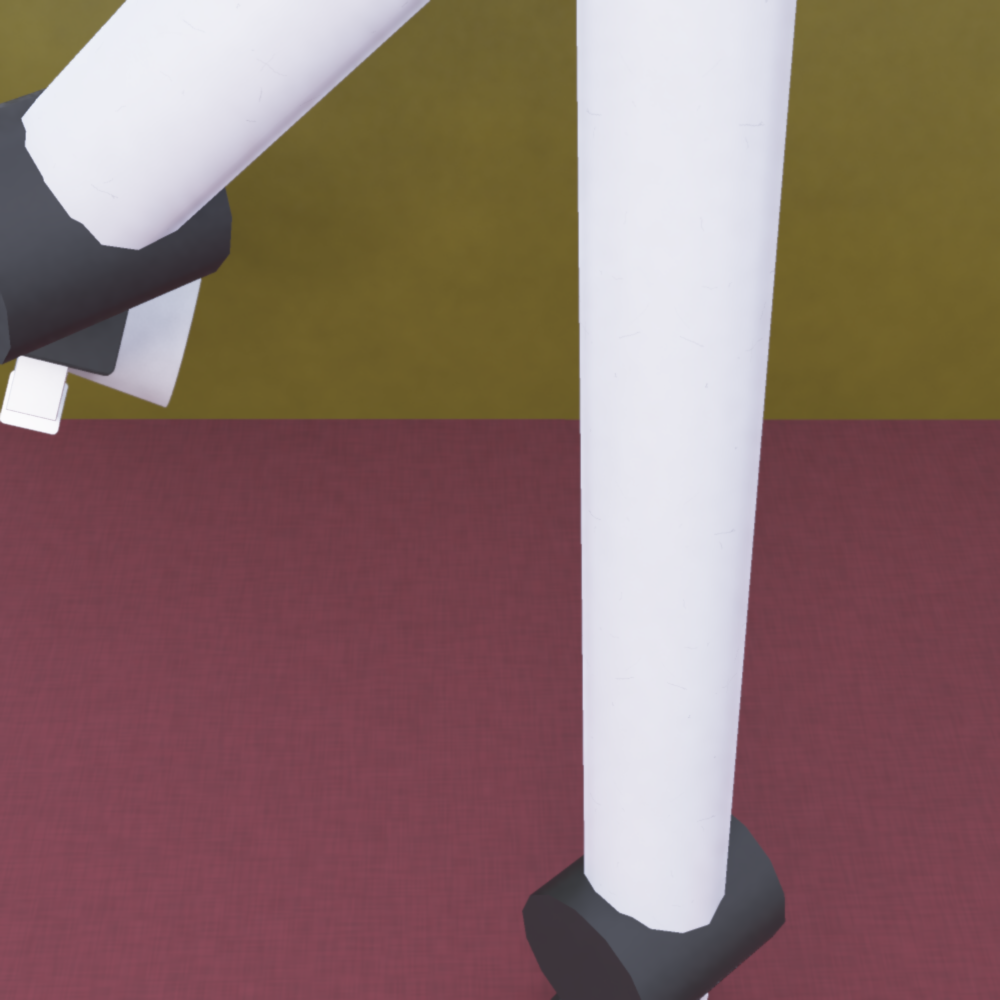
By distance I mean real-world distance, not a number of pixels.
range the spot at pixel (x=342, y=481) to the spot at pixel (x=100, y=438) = 14.9cm
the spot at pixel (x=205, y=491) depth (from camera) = 89.8cm
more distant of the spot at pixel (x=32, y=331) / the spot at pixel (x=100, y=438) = the spot at pixel (x=100, y=438)
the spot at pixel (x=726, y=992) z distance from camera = 67.5cm
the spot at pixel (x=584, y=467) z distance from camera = 41.7cm
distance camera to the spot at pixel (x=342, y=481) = 90.7cm
